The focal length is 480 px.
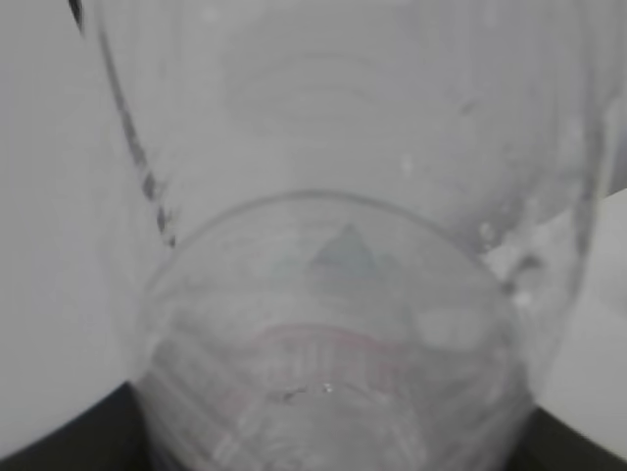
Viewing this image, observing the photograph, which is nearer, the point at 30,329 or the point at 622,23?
the point at 30,329

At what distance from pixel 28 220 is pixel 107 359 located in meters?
0.113

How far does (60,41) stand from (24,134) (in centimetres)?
7.8

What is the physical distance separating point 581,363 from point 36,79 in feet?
1.373

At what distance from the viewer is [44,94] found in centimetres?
34.1

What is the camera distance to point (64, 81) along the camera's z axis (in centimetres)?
35.0

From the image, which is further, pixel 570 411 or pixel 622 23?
pixel 622 23

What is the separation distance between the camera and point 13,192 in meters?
0.324

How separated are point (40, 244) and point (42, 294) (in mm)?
33

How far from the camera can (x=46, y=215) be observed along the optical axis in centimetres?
33.3

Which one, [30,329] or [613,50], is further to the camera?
[613,50]

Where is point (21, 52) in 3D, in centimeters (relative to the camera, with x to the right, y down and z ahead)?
(-20.9, -11.9, 34.7)

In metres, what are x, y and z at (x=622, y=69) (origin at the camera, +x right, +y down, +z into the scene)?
(0.315, -0.153, 0.495)

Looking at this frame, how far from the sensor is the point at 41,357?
1.081 feet

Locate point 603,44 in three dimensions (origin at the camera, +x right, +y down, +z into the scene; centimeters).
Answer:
(28.8, -17.3, 48.2)

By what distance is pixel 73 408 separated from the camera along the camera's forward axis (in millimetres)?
349

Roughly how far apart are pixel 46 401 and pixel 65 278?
8.7 centimetres

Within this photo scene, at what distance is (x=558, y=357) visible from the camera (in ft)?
1.066

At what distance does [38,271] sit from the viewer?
0.324 m

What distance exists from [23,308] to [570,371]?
358 mm

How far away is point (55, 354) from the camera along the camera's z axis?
1.095 ft
